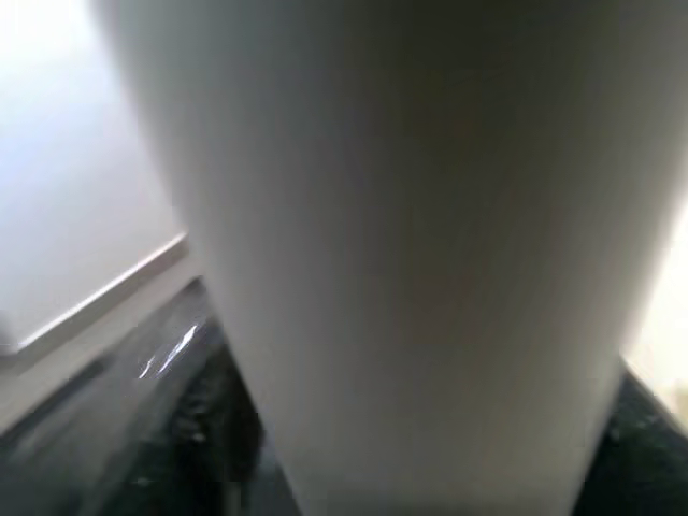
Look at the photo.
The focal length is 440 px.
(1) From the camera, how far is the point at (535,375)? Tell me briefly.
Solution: Depth: 6.1 centimeters.
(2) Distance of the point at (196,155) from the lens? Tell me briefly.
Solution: Looks like 5.3 centimeters.
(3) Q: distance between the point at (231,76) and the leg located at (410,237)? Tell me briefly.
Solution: 2.6 centimeters
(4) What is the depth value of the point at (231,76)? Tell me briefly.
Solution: That's 4.5 centimeters.
